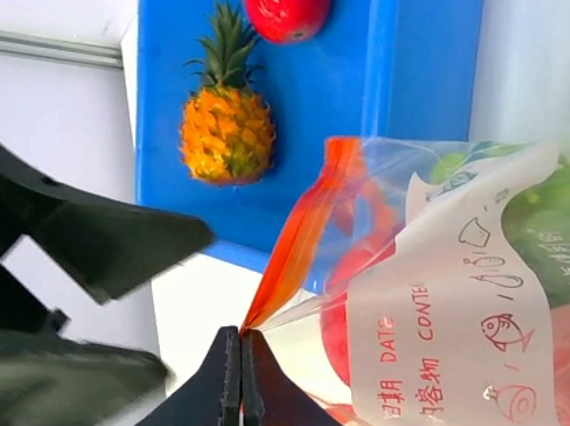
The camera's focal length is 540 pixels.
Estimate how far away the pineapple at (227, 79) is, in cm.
57.6
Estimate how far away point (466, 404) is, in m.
0.152
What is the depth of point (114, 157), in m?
1.005
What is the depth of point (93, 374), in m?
0.164
